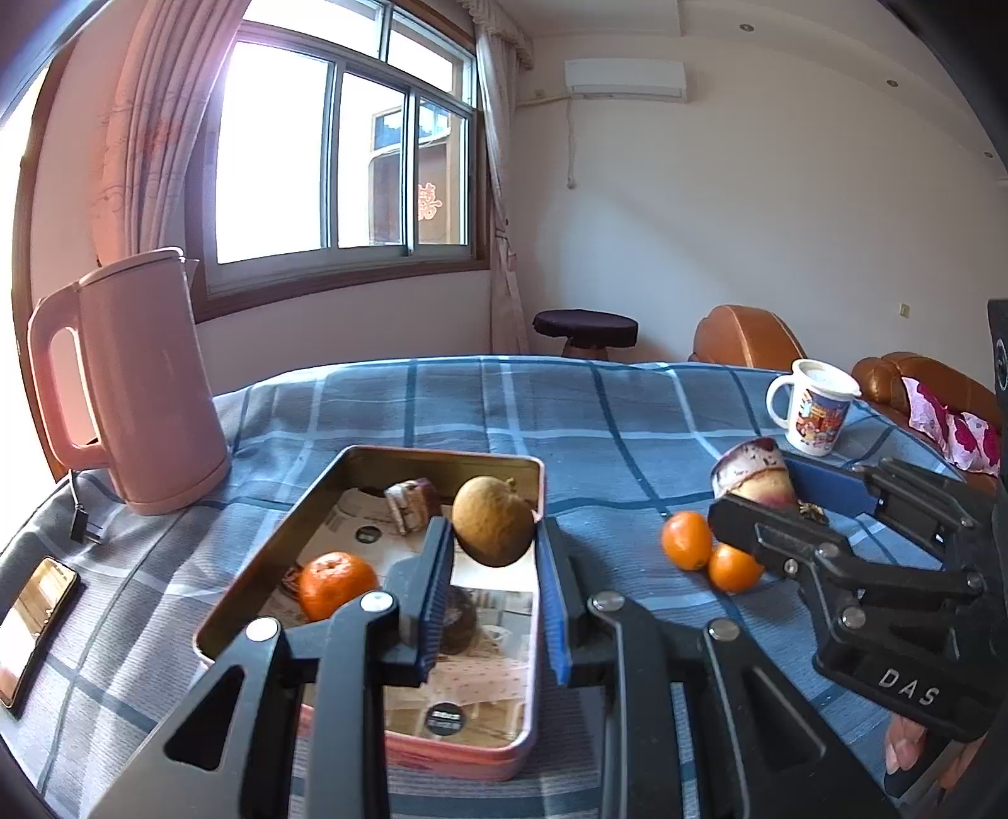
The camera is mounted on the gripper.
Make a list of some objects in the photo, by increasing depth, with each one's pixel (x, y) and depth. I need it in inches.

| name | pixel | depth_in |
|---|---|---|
| orange fruit | [330, 581] | 6.7 |
| orange fruit | [687, 537] | 8.6 |
| white printed mug | [823, 394] | 12.6 |
| brown leather sofa | [736, 335] | 47.4 |
| dark round stool | [589, 334] | 78.4 |

